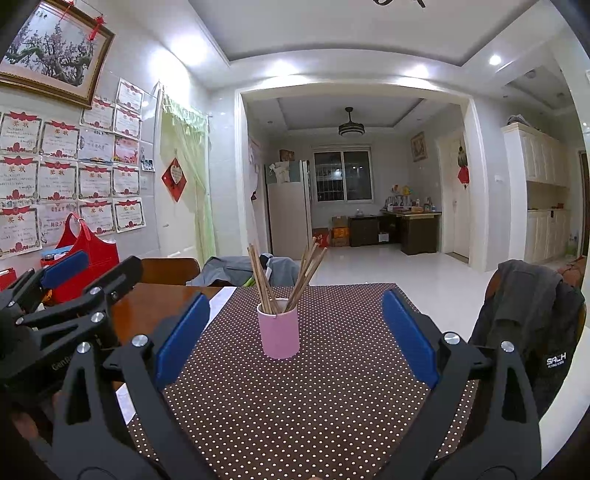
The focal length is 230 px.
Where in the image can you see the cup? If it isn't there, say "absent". <278, 329>
